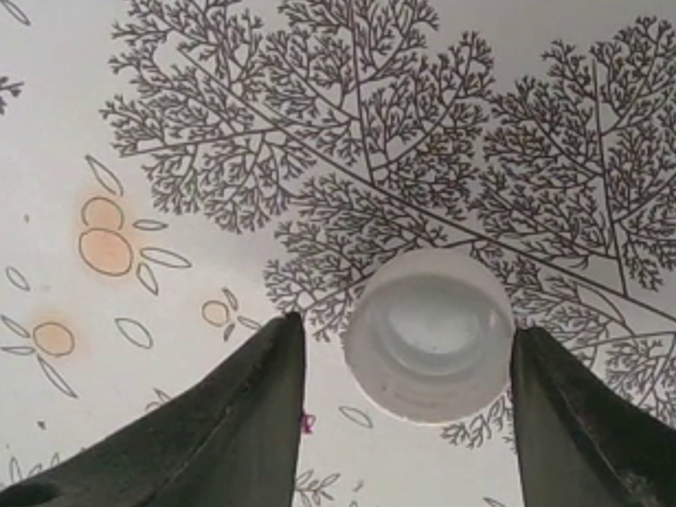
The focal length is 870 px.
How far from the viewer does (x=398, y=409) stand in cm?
16.1

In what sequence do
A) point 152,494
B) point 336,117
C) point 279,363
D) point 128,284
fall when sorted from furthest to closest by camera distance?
1. point 128,284
2. point 336,117
3. point 279,363
4. point 152,494

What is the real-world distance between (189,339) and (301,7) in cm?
7.1

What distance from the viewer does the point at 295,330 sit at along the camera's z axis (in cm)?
13.9

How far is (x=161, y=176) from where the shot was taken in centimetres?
16.6

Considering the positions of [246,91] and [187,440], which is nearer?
[187,440]

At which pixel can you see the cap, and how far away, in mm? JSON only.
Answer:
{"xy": [431, 332], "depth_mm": 158}

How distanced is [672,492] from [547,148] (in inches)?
3.41

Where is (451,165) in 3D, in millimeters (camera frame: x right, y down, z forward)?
(21, -16, 156)

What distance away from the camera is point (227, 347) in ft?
0.584

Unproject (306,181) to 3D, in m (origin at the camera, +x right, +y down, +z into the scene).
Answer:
(-0.006, -0.014, 0.162)

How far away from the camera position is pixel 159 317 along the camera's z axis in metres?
0.178

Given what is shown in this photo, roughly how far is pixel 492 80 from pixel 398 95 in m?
0.017

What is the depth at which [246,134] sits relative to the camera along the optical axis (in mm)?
160

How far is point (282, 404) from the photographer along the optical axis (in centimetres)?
12.5

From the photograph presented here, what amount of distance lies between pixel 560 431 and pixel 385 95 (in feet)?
0.247

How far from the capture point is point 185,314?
0.580 feet

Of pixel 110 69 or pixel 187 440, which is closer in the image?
pixel 187 440
